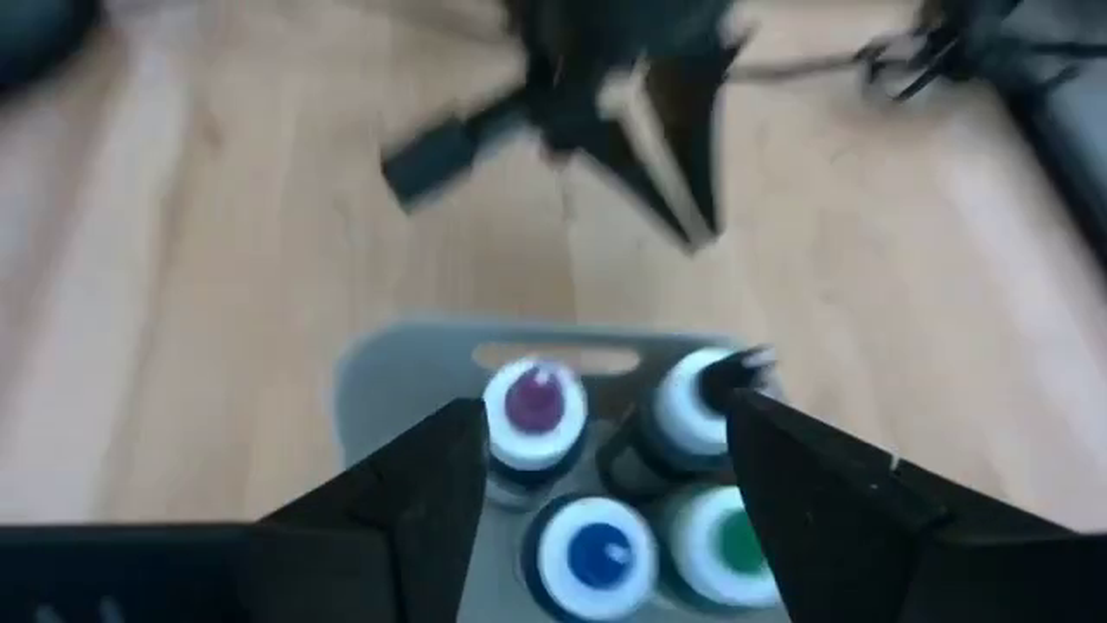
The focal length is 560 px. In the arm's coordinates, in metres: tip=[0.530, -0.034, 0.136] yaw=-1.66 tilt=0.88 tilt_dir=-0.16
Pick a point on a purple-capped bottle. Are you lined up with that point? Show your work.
Purple-capped bottle: pixel (537, 404)
Where the gripper would land if it went straight down: (581, 467)
Error right in the picture ~ -0.013 m
Error up in the picture ~ 0.012 m
Picture right, in the arm's axes = (cos(yaw), sin(yaw)) = (cos(-1.66), sin(-1.66)) = (-0.089, -0.996)
Picture up, in the arm's axes = (-sin(yaw), cos(yaw)) = (0.996, -0.089)
Move = error right * picture right + error up * picture up = -0.013 * (-0.089, -0.996) + 0.012 * (0.996, -0.089) = (0.013, 0.012) m
Target = tip + move = (0.530, -0.034) + (0.013, 0.012) = (0.543, -0.022) m
Length of the move = sqrt(0.013**2 + 0.012**2) = 0.018 m
Lined up (within 0.02 m)? 0.018 < 0.02, so yes
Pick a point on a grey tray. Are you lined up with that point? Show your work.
Grey tray: pixel (409, 369)
Where the gripper would land if it went straight down: (581, 467)
Error right in the picture ~ -0.054 m
Error up in the picture ~ 0.037 m
Picture right, in the arm's axes = (cos(yaw), sin(yaw)) = (cos(-1.66), sin(-1.66)) = (-0.089, -0.996)
Picture up, in the arm's axes = (-sin(yaw), cos(yaw)) = (0.996, -0.089)
Move = error right * picture right + error up * picture up = -0.054 * (-0.089, -0.996) + 0.037 * (0.996, -0.089) = (0.042, 0.050) m
Target = tip + move = (0.530, -0.034) + (0.042, 0.050) = (0.572, 0.016) m
Length of the move = sqrt(0.042**2 + 0.050**2) = 0.065 m
Lined up (within 0.02 m)? 0.065 >= 0.02, so no
